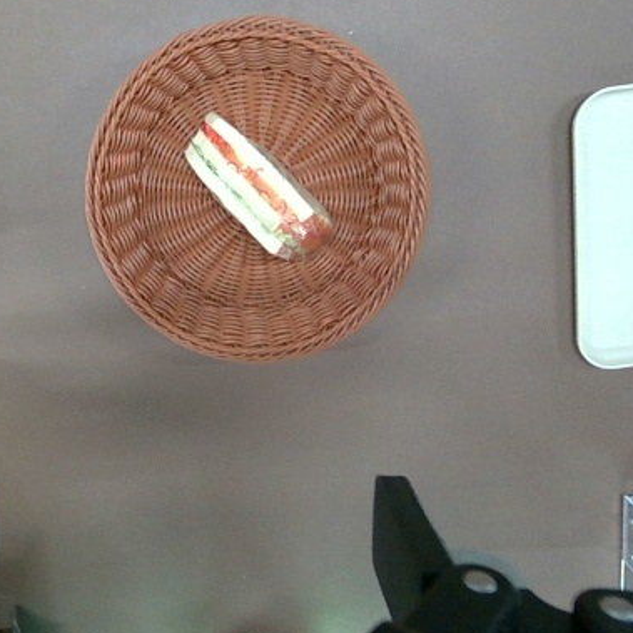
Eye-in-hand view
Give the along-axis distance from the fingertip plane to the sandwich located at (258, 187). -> I'd say 0.36 metres.
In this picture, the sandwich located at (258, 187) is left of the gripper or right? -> For the sandwich located at (258, 187), it's right.
